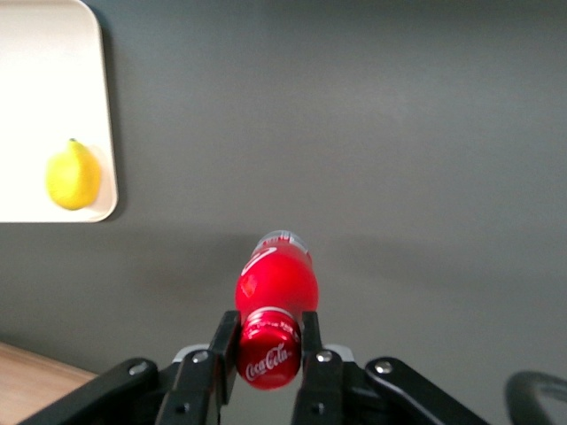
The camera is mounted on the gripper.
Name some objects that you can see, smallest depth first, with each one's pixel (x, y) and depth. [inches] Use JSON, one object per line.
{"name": "yellow lemon", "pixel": [73, 174], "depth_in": 15.5}
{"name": "white tray", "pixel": [53, 90], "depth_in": 16.0}

